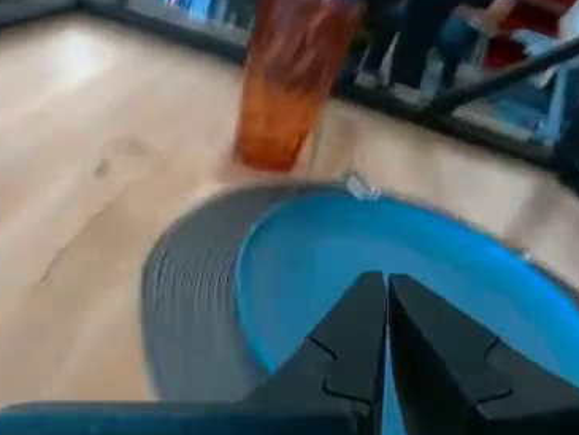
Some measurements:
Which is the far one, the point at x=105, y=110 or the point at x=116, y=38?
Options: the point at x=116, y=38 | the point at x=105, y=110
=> the point at x=116, y=38
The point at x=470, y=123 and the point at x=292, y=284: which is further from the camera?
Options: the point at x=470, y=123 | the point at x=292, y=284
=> the point at x=470, y=123
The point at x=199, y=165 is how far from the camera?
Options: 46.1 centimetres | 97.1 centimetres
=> 46.1 centimetres
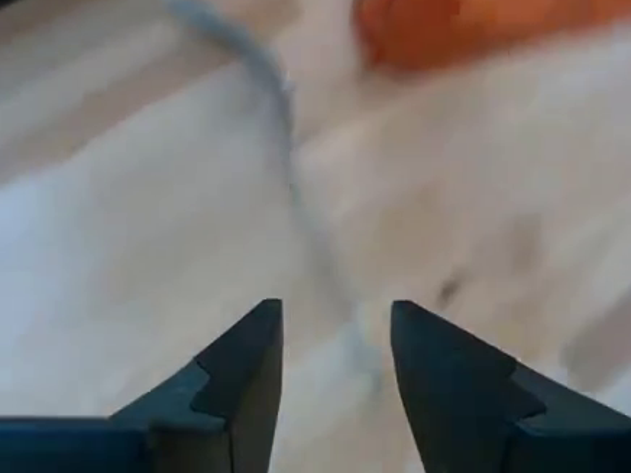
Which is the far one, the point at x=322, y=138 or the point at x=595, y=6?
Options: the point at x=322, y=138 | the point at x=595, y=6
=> the point at x=595, y=6
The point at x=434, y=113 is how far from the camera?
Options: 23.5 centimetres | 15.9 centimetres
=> 23.5 centimetres
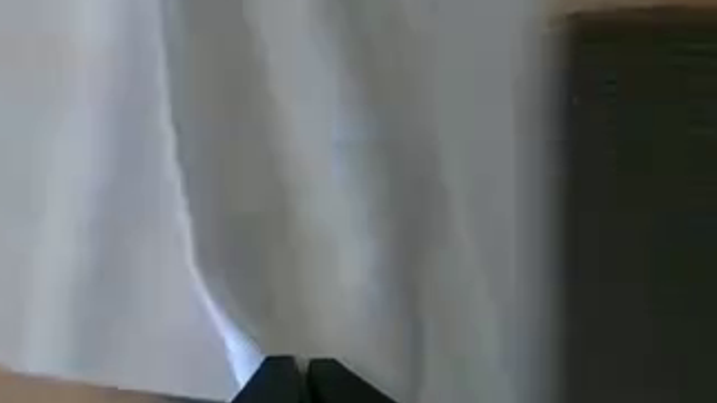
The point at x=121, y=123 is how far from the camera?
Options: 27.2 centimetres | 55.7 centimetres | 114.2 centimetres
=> 27.2 centimetres
